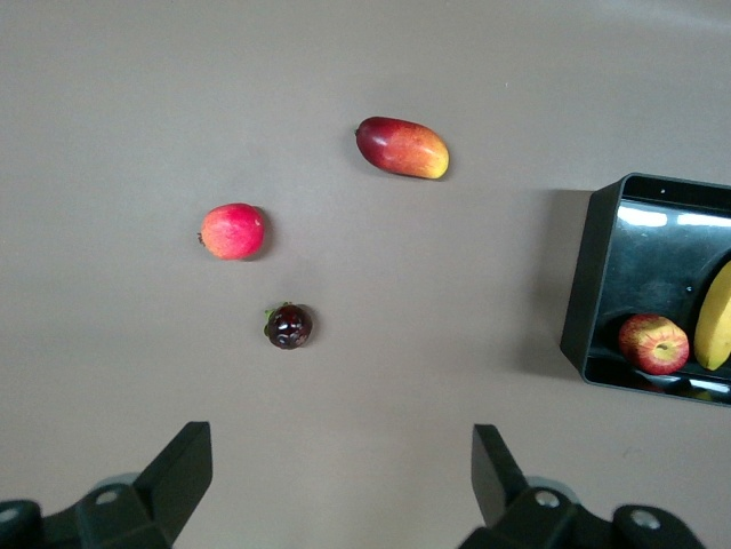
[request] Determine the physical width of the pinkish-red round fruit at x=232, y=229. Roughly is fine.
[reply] Around 3 in
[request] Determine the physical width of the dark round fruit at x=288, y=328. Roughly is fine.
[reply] Around 2 in
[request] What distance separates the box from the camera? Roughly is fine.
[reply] Around 23 in
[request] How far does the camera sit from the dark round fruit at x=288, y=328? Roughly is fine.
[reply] Around 23 in
